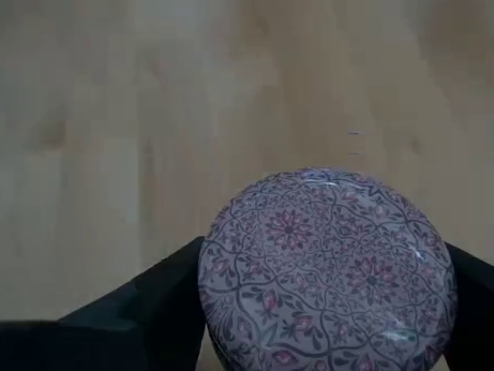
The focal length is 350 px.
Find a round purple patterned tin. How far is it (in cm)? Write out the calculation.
Pixel: (328, 282)
Edge pixels: (199, 277), (453, 277)
Size in pixels = 453 − 199 = 254 px
Physical size ≈ 5.8 cm
Depth = focal length × physical size / size in pixels = 350 × 5.8 / 254 = 8.0 cm
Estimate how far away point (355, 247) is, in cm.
8.0
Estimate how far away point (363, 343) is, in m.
0.070
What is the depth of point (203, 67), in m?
0.221
